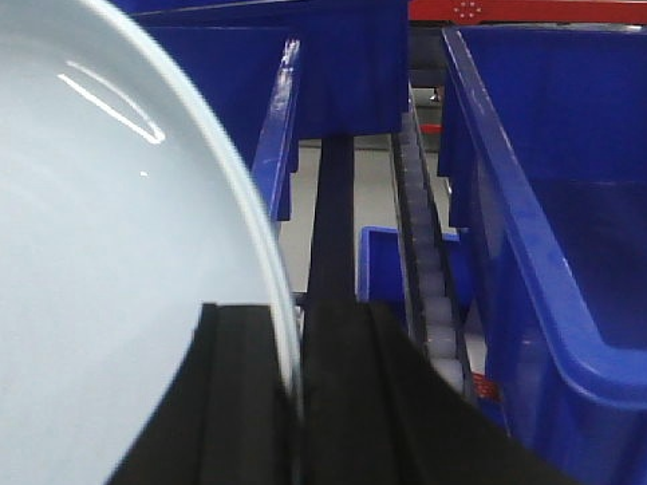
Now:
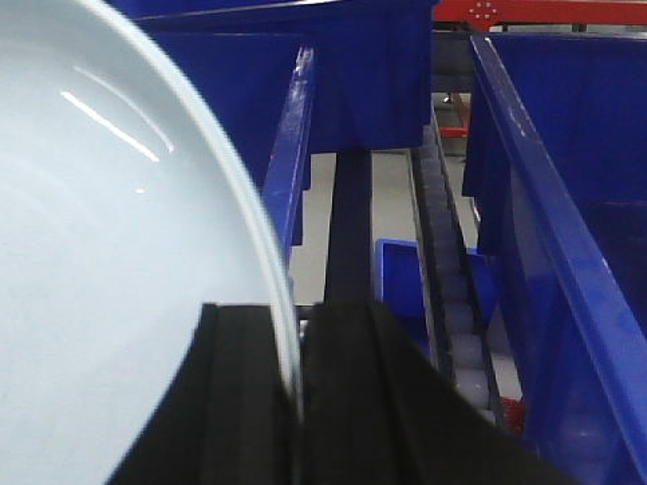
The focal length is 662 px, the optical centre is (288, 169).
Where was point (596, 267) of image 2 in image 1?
[536, 217]
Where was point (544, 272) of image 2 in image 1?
[500, 231]
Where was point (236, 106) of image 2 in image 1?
[228, 95]
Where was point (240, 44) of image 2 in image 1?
[231, 37]
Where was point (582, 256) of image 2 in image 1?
[525, 209]
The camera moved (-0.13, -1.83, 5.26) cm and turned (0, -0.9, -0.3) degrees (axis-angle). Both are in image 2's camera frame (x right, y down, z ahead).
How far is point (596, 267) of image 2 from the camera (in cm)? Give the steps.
Match in image 1: (536, 217)
Lens distortion: small
Without the rotation = (536, 217) rotated by (0, 0.9, 0.3) degrees = (548, 219)
Disparity in x = 548 - 596 = -48 px
Pixels from centre = 548 - 288 = 260 px
Depth = (focal length * move right - pixels from centre * move ahead) / disparity = (662 * (-0.13) - 260 * 5.26) / (-48) = (-86.06 - 1367.6) / (-48) = -1453.66 / (-48) = 30.3 cm
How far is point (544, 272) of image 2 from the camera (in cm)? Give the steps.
Match in image 1: (500, 231)
Lens distortion: small
Without the rotation = (500, 231) rotated by (0, 0.9, 0.3) degrees = (511, 232)
Disparity in y = 232 - 272 = -40 px
Pixels from centre = 232 - 169 = 63 px
Depth = (focal length * move down - pixels from centre * move ahead) / disparity = (662 * (-1.83) - 63 * 5.26) / (-40) = (-1211.46 - 331.38) / (-40) = -1542.84 / (-40) = 38.6 cm
